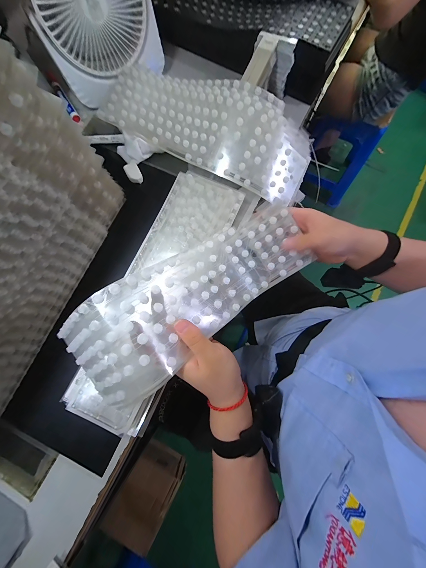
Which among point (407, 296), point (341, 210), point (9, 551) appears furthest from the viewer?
point (341, 210)

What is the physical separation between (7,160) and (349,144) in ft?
6.068

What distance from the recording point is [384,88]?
829 millimetres

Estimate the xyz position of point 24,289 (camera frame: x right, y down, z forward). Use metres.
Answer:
(-0.247, 0.008, 0.286)

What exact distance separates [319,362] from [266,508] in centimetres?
20.4

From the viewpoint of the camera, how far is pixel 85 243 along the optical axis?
360 mm

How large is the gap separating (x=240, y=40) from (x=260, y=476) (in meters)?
0.743

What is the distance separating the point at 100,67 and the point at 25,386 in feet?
1.948

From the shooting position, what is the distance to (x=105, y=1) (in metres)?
0.358

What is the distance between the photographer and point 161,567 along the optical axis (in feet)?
2.741

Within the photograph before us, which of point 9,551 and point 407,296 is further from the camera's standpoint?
point 9,551

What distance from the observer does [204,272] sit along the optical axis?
296 millimetres

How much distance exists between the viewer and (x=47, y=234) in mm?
285

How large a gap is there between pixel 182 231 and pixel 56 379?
375 millimetres

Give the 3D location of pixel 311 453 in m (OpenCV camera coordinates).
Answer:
(0.099, 0.170, 0.209)

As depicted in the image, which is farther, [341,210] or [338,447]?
[341,210]

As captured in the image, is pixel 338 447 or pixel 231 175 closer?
pixel 338 447

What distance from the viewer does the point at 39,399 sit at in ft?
1.218

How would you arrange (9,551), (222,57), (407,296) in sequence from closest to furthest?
(407,296)
(9,551)
(222,57)

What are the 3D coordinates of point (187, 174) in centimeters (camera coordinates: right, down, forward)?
(-4.4, -19.0, 38.4)

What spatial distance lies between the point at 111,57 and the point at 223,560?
2.604ft

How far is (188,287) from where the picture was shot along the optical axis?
27.2 cm

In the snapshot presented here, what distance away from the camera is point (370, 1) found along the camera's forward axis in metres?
0.550
